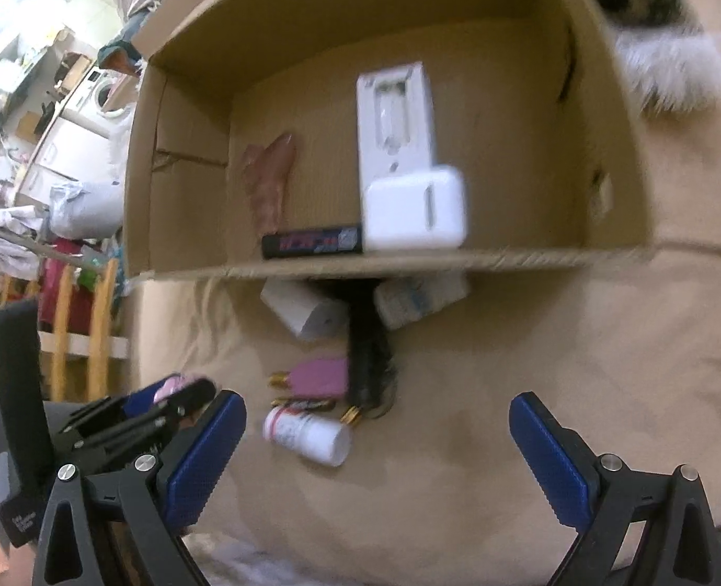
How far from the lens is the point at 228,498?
0.686 feet

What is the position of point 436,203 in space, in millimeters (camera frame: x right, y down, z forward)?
(36, -43, 148)

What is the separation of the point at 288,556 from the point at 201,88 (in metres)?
0.392

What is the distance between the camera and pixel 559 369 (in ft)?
0.451

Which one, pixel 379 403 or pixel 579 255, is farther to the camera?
pixel 379 403

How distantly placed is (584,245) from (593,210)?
2.5cm

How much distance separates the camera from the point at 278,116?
232mm

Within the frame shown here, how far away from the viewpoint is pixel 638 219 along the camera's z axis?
0.071m

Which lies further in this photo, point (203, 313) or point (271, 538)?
point (203, 313)

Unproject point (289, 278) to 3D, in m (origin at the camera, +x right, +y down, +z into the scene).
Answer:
(-0.042, -0.009, 0.185)

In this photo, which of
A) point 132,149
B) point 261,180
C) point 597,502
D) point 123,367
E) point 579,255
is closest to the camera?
point 597,502

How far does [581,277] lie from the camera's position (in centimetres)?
14.2

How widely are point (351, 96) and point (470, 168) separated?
103 mm

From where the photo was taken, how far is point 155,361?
289 mm

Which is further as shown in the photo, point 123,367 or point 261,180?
point 123,367

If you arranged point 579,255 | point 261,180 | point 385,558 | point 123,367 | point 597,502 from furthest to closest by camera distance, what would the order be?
1. point 123,367
2. point 261,180
3. point 385,558
4. point 579,255
5. point 597,502

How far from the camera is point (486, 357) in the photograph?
157mm

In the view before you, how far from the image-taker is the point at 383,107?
6.93 inches

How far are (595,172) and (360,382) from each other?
0.516 ft

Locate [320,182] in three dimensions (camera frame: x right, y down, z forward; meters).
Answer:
(-0.029, -0.079, 0.219)

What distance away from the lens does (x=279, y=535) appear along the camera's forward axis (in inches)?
7.22

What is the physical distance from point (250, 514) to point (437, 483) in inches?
6.04
